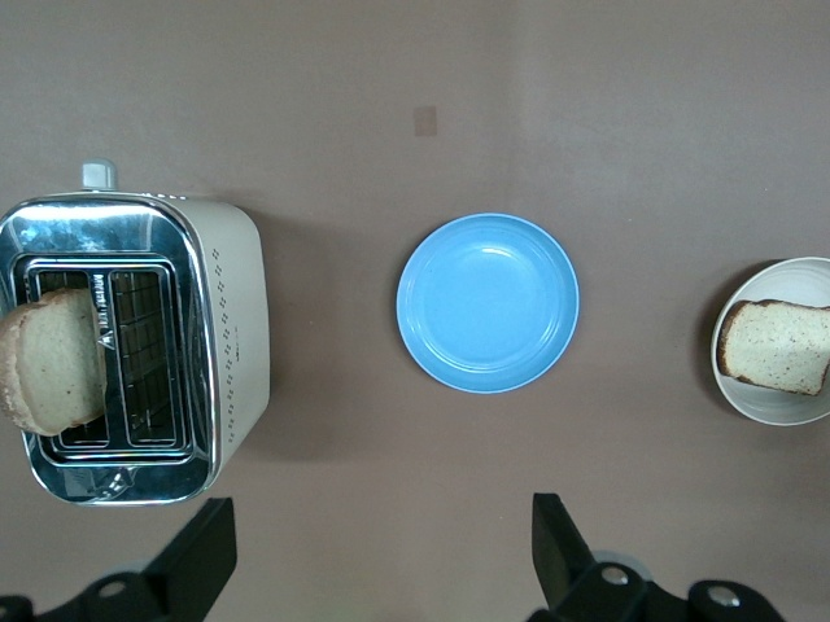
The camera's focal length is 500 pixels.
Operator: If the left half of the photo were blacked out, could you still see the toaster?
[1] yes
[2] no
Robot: [2] no
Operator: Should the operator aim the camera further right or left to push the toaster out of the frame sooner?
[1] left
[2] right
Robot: [2] right
